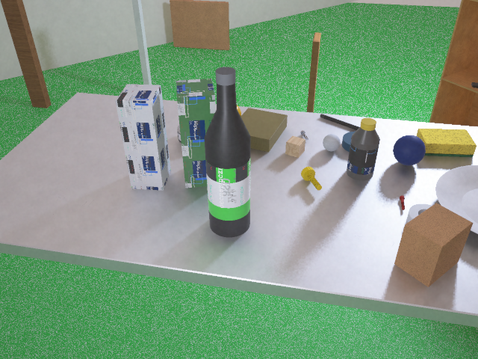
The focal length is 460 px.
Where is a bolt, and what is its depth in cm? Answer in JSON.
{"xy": [310, 176], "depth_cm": 94.3}
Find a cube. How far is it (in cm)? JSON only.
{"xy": [295, 146], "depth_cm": 102.2}
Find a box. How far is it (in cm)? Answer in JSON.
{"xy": [144, 135], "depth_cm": 86.6}
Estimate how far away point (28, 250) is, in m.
0.816
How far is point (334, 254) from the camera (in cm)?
78.7
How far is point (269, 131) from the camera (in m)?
1.067
